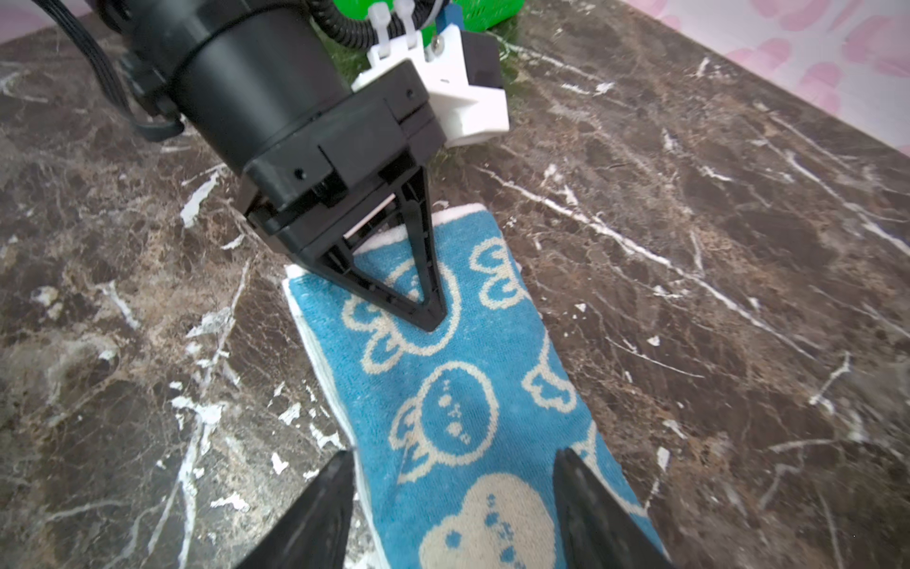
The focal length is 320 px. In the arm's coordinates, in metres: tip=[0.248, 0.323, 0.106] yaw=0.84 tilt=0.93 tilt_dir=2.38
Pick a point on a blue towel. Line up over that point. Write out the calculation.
Blue towel: at (459, 408)
Where the gripper would land: (442, 461)
Offset right in the image ≈ 0.010 m
Offset up in the image ≈ 0.025 m
Image right, in the arm's axes = (cos(yaw), sin(yaw)) = (cos(0.84), sin(0.84)) = (0.667, 0.745)
Image up, in the arm's axes = (-sin(yaw), cos(yaw)) = (-0.745, 0.667)
Move = offset right × image right + offset up × image up = 0.010 × (0.667, 0.745) + 0.025 × (-0.745, 0.667) = (-0.012, 0.024) m
Goal = tip + move = (0.248, 0.323) + (-0.012, 0.024) = (0.236, 0.347) m
Length of the move = √((-0.012)² + 0.024²) = 0.027 m
Lined up before moving (within 0.02 m)? 0.027 ≥ 0.02, so no
